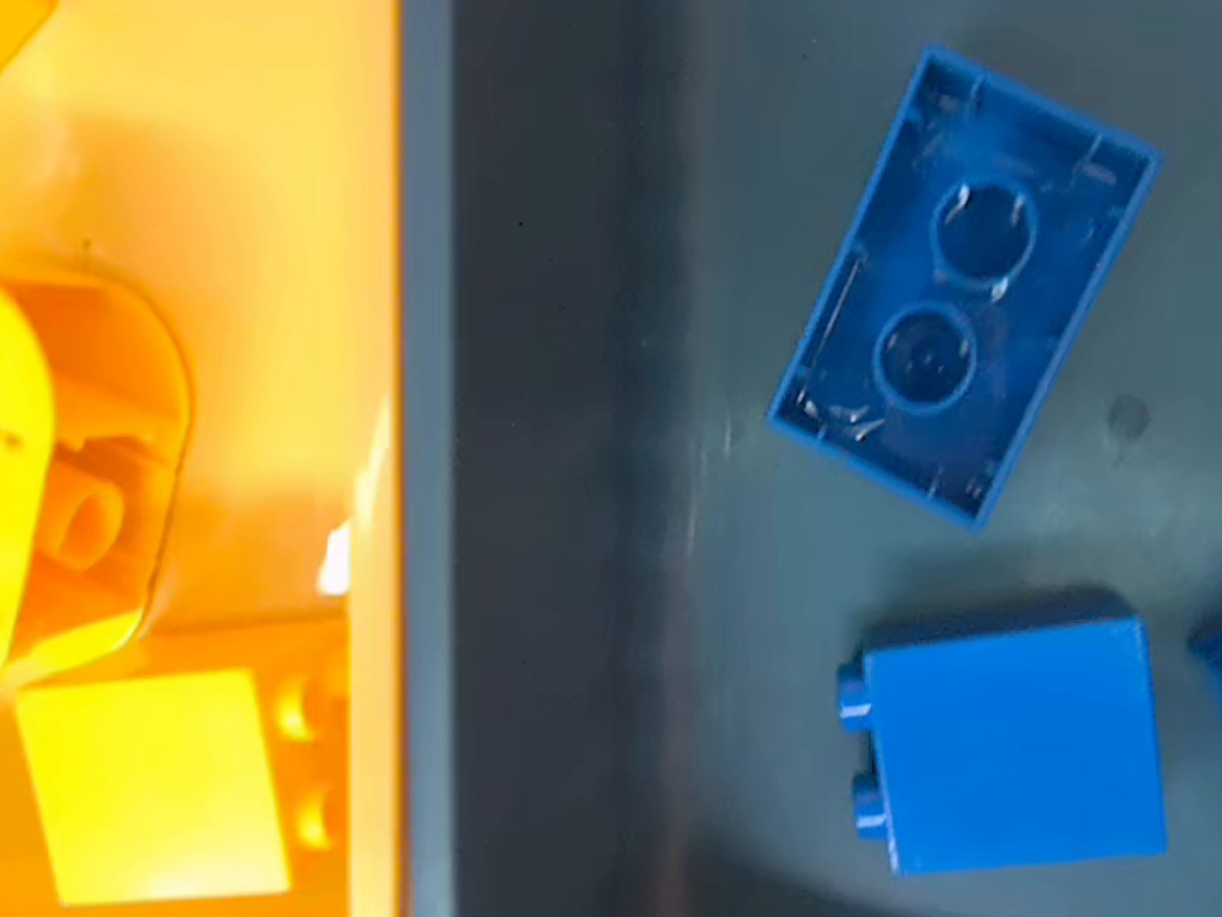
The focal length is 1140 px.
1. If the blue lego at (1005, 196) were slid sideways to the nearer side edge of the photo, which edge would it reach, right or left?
Right
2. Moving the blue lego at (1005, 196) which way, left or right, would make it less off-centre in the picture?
Left
